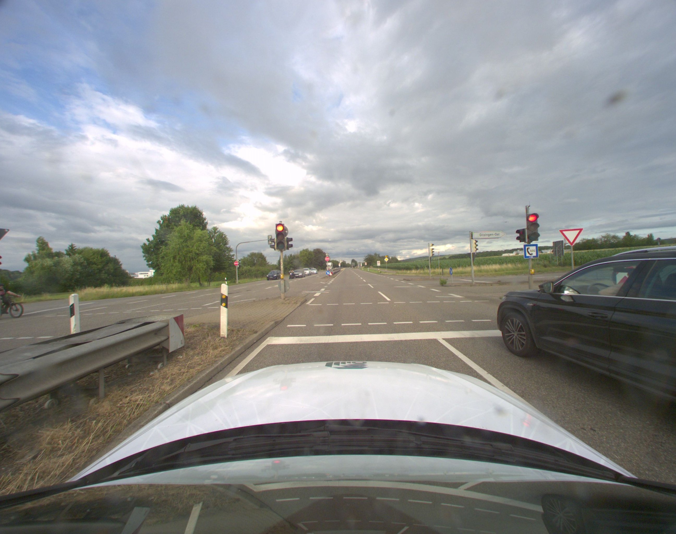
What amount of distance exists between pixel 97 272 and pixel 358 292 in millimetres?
99576

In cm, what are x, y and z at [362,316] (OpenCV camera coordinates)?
(59, 152, 770)

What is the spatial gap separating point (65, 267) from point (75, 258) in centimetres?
602

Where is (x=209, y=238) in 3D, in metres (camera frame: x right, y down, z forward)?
(-20.22, -4.01, 38.41)

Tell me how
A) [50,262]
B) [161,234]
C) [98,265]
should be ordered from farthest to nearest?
[98,265], [50,262], [161,234]

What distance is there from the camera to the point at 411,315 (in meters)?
7.62

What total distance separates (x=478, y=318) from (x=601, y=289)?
4.41 meters

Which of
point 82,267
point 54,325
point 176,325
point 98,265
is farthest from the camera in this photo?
point 98,265

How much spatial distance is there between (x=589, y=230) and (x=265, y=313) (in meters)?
13.3

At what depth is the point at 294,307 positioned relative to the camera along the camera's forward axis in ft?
31.7

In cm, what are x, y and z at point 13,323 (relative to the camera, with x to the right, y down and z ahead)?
(-1392, 242, 1070)

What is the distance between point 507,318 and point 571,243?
9.62m

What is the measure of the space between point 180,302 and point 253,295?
12.7 feet

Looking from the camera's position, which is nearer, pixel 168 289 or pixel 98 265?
pixel 168 289

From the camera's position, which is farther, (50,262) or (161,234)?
(50,262)

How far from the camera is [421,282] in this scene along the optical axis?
22691mm

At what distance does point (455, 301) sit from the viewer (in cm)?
1055

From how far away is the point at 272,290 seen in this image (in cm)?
1856

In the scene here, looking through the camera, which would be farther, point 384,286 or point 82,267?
point 82,267

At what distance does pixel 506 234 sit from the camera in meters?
18.3

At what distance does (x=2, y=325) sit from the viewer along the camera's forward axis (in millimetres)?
10103

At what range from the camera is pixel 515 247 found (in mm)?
11081

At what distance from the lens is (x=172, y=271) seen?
31.0 metres
